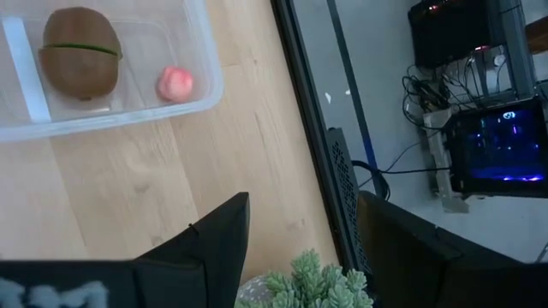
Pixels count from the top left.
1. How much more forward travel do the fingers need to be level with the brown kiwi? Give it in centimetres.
about 10.6 centimetres
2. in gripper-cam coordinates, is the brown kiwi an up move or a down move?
up
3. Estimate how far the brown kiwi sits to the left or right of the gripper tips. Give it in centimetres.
14.6 centimetres left
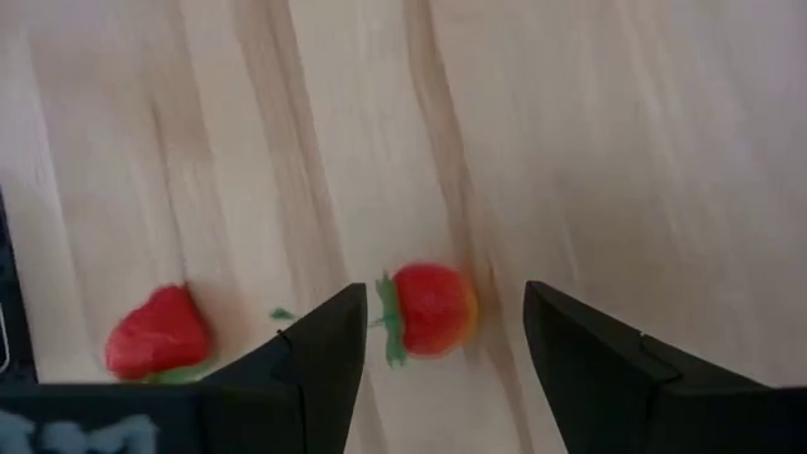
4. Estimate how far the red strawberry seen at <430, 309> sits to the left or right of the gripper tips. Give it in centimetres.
0.4 centimetres left
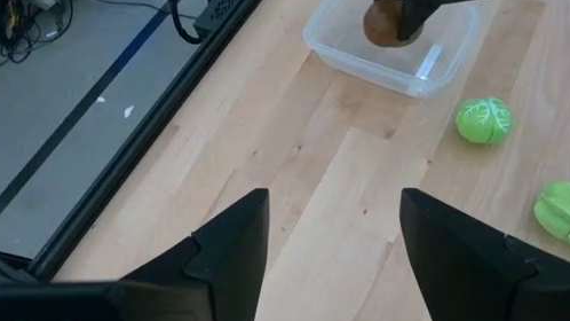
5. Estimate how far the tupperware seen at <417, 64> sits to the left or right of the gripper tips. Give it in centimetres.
12.2 centimetres right
